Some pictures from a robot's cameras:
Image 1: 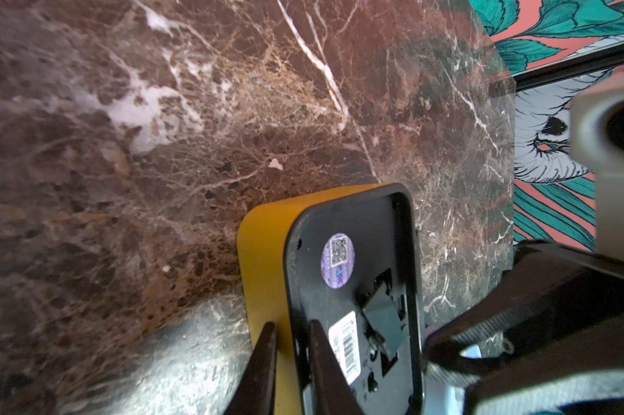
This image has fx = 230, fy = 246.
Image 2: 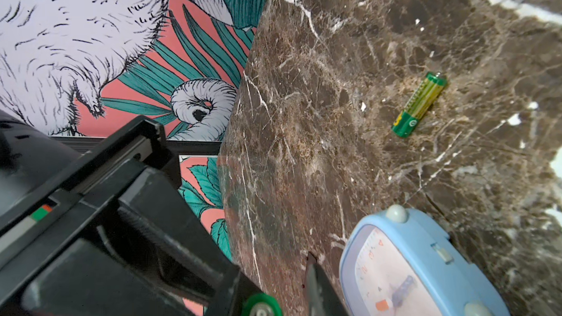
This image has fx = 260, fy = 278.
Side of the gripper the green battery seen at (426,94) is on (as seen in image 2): right
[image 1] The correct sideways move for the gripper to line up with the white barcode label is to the right.
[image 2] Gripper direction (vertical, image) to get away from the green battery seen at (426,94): down.
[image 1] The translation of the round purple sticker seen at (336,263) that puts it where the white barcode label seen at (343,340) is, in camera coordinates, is 0.2 inches right, 1.4 inches down and 0.1 inches forward.
